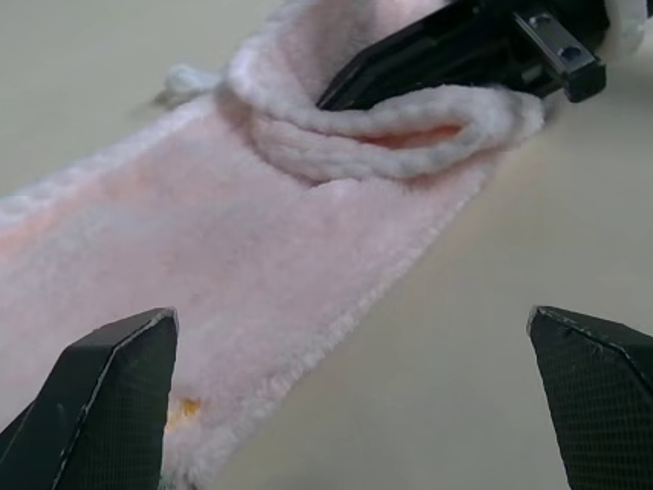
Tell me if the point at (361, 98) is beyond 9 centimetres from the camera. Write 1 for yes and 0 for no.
1

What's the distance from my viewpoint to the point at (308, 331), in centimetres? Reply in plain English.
Estimated at 16.7 centimetres.

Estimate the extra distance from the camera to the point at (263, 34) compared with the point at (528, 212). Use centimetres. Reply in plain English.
4.2 centimetres behind.

